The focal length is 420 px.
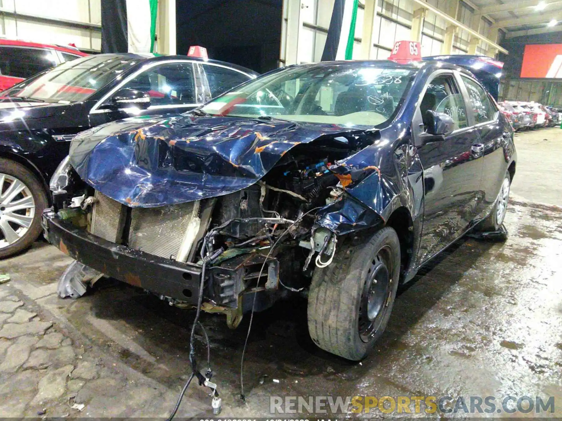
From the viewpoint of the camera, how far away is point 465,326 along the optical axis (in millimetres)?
2844

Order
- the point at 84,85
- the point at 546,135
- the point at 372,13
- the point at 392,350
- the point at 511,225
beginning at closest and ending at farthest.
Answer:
the point at 392,350 → the point at 84,85 → the point at 511,225 → the point at 372,13 → the point at 546,135

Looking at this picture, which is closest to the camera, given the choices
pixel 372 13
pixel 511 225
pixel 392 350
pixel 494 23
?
pixel 392 350

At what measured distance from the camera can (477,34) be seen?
24662 mm

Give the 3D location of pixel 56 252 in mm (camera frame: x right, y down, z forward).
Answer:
(-1938, 367, 3616)

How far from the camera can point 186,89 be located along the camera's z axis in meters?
4.56

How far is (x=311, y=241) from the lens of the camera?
77.2 inches

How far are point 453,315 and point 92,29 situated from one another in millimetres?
9228

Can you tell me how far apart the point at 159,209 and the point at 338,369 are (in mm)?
1311

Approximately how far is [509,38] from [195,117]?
38.6m

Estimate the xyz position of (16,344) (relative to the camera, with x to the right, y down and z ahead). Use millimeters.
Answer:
(-1476, 748, 2334)

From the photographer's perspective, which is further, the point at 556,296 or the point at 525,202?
the point at 525,202

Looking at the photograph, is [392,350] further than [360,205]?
Yes

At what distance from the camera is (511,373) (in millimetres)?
2364

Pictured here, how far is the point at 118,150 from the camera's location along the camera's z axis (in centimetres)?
235

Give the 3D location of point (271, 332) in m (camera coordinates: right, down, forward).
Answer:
(-0.06, 0.76, 2.62)

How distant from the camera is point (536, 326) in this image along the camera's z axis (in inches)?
114

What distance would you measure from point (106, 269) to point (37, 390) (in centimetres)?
64

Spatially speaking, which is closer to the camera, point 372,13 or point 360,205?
point 360,205

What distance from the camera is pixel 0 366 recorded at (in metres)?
2.15

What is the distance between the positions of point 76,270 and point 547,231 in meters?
5.12

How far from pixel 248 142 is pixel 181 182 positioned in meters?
0.40

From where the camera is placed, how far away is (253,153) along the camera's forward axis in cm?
204
